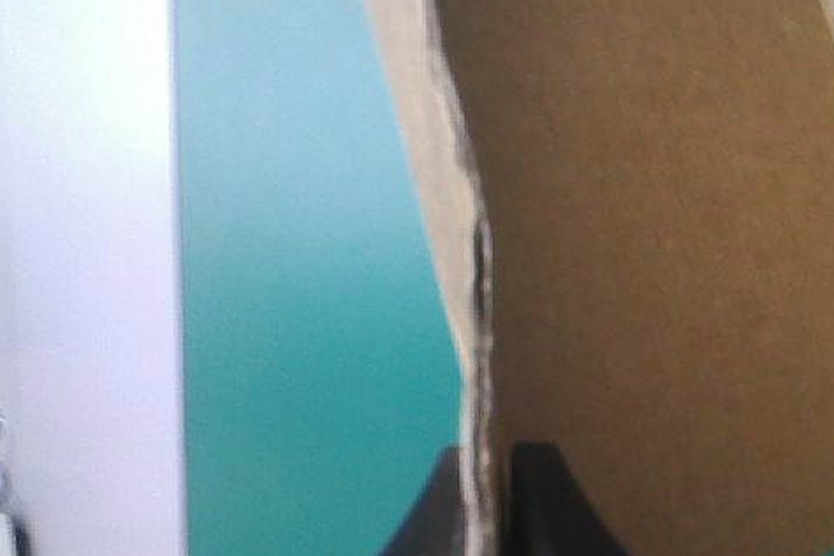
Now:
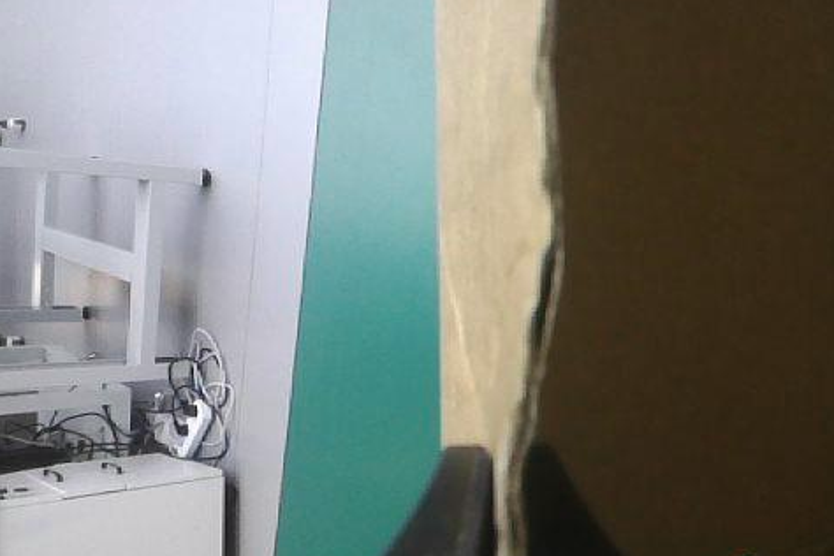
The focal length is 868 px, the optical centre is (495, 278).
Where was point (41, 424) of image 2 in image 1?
out of view
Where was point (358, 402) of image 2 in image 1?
[276, 291]
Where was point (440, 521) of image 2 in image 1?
on the gripper
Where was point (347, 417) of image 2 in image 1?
[264, 312]
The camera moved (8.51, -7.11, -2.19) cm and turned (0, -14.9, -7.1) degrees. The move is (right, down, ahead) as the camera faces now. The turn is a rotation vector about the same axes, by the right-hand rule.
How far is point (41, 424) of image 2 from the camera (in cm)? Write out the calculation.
Same point in image 1: out of view, so can't triangulate
Depth by eye: about 285.0 cm
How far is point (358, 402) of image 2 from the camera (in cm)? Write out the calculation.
Same point in image 1: (276, 291)
Lens distortion: small
With the camera's turn undone = (276, 291) rotated by (0, 14.9, 7.1) degrees = (506, 278)
Parallax in x = 506 - 358 = 148 px
Pixels from centre = 506 - 495 = 11 px
Depth = (focal length * move right - pixels from centre * move ahead) / parallax = (868 * 8.51 - 11 * (-2.19)) / 148 = (7386.68 - (-24.09)) / 148 = 7410.77 / 148 = 50.1 cm
